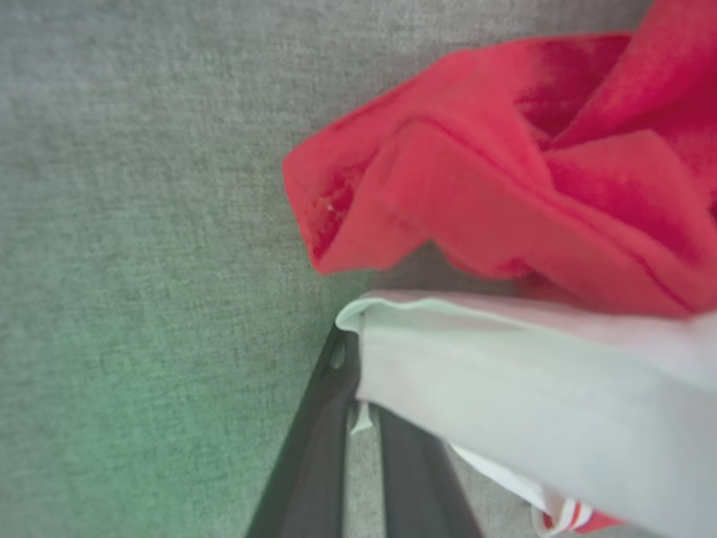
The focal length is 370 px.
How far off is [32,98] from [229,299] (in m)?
0.051

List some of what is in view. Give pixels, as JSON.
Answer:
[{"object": "white hem", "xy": [564, 389]}]

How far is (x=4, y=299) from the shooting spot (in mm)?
72

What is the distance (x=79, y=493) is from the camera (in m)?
0.091

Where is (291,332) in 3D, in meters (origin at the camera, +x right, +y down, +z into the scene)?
(-0.015, 0.015, 0.087)

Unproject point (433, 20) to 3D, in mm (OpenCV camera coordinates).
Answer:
(15, -50, 71)

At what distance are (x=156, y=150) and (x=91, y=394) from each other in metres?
0.056

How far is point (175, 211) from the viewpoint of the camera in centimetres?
7.3

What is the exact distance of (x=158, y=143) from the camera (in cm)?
6.9

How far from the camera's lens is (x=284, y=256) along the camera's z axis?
0.080 m

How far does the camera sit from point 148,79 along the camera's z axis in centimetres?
6.5

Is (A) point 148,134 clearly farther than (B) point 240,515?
No

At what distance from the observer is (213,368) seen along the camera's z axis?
86 mm

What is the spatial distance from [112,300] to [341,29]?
0.072 meters

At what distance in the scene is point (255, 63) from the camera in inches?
2.68

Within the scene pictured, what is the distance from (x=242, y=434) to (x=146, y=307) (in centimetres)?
4.0
